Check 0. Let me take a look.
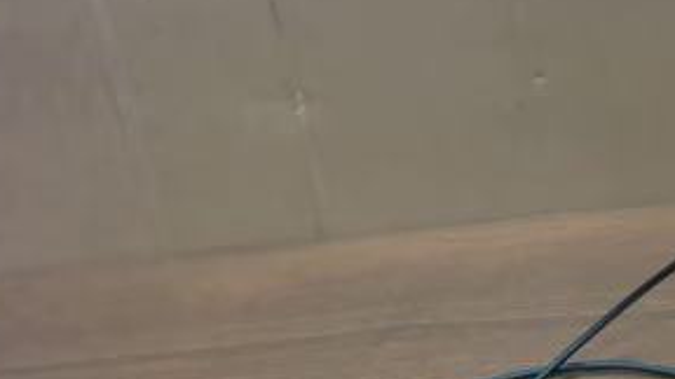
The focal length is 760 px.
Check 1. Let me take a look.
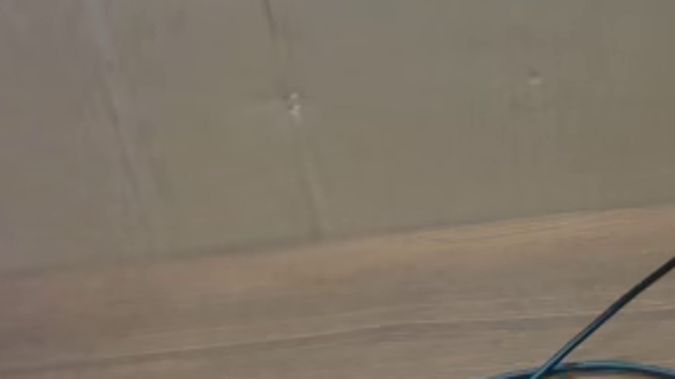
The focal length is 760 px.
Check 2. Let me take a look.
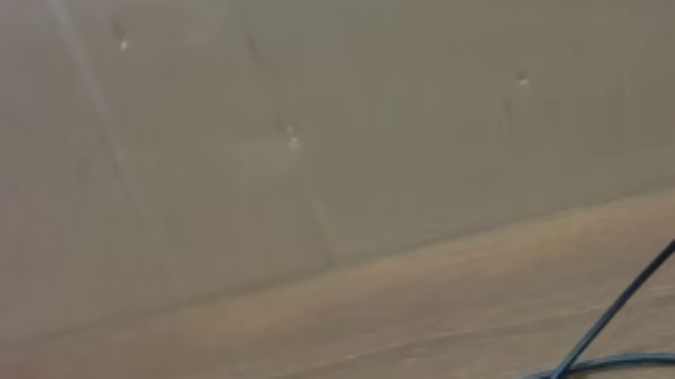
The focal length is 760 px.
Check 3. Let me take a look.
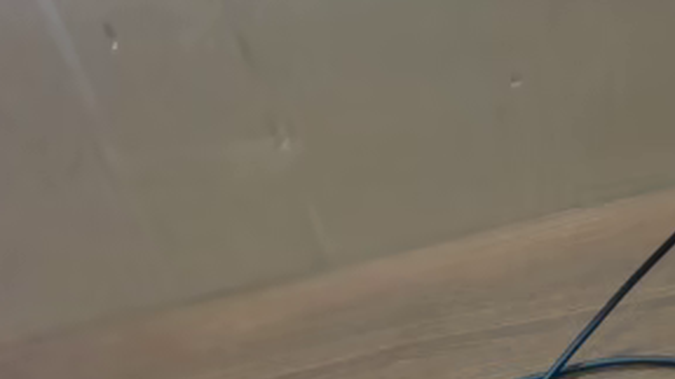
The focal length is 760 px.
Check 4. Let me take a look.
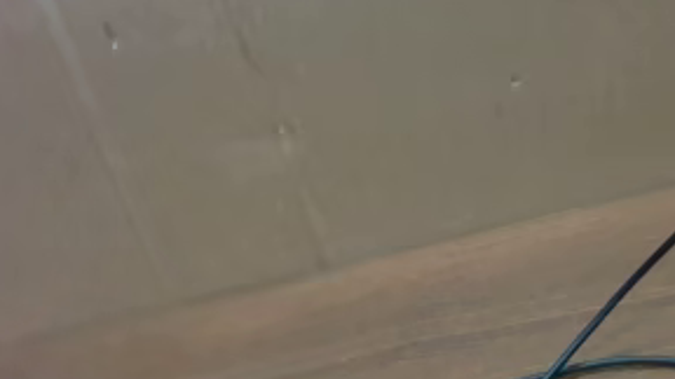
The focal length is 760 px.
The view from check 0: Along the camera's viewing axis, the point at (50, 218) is 717 mm out.
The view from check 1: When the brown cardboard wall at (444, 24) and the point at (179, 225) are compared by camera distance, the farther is the point at (179, 225).
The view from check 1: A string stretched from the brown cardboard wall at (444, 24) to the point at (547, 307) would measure 235 mm.
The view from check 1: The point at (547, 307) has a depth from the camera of 482 mm.
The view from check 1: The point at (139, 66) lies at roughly 650 mm from the camera.
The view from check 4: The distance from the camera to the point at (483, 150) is 609 mm.
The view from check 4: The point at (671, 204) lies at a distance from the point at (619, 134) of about 70 mm.
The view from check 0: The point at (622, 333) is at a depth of 433 mm.
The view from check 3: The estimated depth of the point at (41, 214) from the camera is 705 mm.
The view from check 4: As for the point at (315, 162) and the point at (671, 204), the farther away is the point at (315, 162).
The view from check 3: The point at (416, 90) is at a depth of 605 mm.
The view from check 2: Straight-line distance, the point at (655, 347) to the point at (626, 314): 42 mm.
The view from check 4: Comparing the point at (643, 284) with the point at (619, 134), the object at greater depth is the point at (619, 134).
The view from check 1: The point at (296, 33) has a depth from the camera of 614 mm.
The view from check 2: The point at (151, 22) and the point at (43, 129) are 134 mm apart.
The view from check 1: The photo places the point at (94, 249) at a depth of 717 mm.
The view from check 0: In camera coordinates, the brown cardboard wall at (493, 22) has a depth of 577 mm.
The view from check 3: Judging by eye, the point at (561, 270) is 525 mm from the camera.
